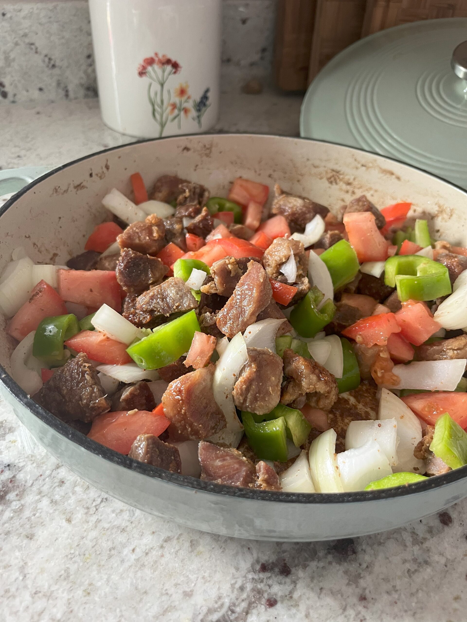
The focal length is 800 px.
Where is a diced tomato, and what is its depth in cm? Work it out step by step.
Position in the image: (126, 428)
Opposite edges: (88, 435), (169, 421)
Span in the image = sqrt((169 - 88)^2 + (435 - 421)^2) = 82 px
Actual span ≈ 4.1 cm
Depth = focal length * actual span / span in the image = 800 * 4.1 / 82 = 40.0 cm
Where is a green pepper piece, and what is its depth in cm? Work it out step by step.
Position in the image: (165, 342)
Opposite edges: (136, 362), (197, 321)
Span in the image = sqrt((197 - 136)^2 + (362 - 321)^2) = 73 px
Actual span ≈ 3.9 cm
Depth = focal length * actual span / span in the image = 800 * 3.9 / 73 = 42.7 cm
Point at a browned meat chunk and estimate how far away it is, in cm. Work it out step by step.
Position in the image: (245, 301)
Opposite edges: (226, 334), (264, 269)
Span in the image = sqrt((264 - 226)^2 + (334 - 269)^2) = 75 px
Actual span ≈ 4.0 cm
Depth = focal length * actual span / span in the image = 800 * 4.0 / 75 = 42.7 cm
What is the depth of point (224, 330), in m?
0.423
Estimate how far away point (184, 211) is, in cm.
53.0
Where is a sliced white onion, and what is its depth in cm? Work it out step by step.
Position in the image: (229, 379)
Opposite edges: (227, 428), (237, 332)
Span in the image = sqrt((237 - 227)^2 + (428 - 332)^2) = 97 px
Actual span ≈ 4.9 cm
Depth = focal length * actual span / span in the image = 800 * 4.9 / 97 = 40.4 cm
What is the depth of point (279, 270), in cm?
46.0
